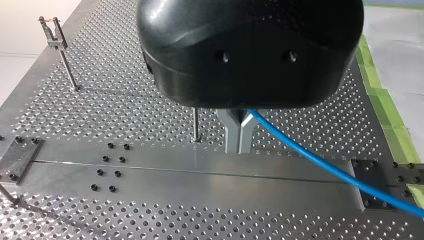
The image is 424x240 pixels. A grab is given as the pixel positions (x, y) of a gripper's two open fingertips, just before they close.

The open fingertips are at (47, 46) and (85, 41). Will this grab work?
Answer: No

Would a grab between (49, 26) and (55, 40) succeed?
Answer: Yes

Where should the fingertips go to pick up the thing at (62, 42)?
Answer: [[40, 39], [66, 27]]

